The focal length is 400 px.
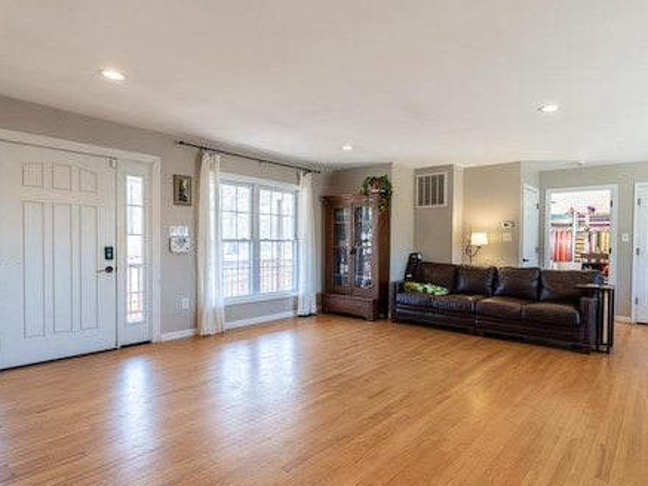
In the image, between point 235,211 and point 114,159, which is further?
point 235,211

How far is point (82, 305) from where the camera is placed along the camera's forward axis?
436 centimetres

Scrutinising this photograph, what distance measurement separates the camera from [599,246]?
25.9 feet

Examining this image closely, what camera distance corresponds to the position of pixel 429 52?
2477 millimetres

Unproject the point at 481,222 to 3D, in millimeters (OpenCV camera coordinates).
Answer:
(2512, -312, 6045)

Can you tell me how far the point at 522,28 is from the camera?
2.12 meters

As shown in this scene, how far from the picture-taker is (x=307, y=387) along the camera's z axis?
319 centimetres

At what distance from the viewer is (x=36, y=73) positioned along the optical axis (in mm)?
3269

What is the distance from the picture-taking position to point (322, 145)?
5109 mm

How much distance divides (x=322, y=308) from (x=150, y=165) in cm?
325

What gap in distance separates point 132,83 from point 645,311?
22.1ft

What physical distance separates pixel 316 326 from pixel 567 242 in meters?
6.51

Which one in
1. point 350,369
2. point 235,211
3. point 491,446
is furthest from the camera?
point 235,211

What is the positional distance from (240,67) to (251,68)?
69 millimetres

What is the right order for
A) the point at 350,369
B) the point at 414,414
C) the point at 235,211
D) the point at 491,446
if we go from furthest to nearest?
the point at 235,211 > the point at 350,369 > the point at 414,414 > the point at 491,446

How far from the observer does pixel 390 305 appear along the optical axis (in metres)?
5.74

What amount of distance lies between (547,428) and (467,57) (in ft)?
7.93

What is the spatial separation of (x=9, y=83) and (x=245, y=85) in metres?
1.87

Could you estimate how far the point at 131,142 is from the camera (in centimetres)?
462

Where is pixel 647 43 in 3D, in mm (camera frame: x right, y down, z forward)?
(1912, -1178, 2149)

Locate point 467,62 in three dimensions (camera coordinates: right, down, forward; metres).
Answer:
(0.97, -1.20, 2.58)

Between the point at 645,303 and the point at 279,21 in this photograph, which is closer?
the point at 279,21

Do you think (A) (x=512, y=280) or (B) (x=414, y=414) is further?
(A) (x=512, y=280)
